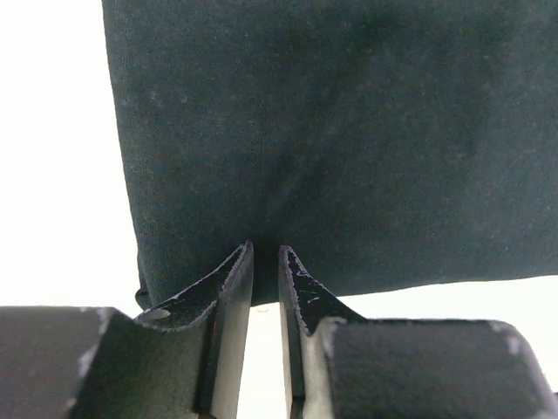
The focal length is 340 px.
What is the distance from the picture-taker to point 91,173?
0.123 meters

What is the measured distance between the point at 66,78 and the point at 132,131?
25 mm

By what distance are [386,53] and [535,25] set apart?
5.8 centimetres

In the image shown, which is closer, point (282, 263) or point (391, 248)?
point (282, 263)

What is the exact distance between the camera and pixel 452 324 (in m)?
0.033

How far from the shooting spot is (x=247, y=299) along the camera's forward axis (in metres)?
0.123

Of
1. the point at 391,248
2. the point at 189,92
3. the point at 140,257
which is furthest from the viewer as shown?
the point at 391,248

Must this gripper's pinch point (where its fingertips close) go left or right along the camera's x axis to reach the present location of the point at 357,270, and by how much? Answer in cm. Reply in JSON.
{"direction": "right", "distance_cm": 4.3}

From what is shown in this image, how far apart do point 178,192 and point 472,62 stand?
121mm

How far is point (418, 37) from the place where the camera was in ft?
0.392

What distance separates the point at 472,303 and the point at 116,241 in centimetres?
20.5

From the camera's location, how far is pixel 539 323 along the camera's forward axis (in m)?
0.240

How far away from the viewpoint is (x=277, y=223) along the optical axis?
0.459ft

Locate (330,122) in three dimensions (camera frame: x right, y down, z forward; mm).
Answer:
(20, -33, 125)

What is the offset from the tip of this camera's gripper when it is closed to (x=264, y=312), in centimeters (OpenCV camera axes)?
(-0.1, 3.4, 2.4)

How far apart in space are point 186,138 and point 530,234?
181mm

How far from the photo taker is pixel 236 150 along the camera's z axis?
0.122 meters

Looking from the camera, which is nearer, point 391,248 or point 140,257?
point 140,257

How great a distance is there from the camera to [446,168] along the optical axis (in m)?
0.148

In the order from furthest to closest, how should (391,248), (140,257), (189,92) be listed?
(391,248) > (140,257) > (189,92)

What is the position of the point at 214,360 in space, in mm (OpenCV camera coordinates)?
(-12, 29, 67)

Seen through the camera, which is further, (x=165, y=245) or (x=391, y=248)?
(x=391, y=248)

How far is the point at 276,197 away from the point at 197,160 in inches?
1.32

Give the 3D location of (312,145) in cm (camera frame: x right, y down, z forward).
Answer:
(1.3, -2.5, 12.7)

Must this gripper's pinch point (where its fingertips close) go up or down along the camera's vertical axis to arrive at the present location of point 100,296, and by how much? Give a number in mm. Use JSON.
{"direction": "down", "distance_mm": 19}

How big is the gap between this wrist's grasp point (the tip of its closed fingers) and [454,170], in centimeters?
9.1

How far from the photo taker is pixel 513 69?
0.433ft
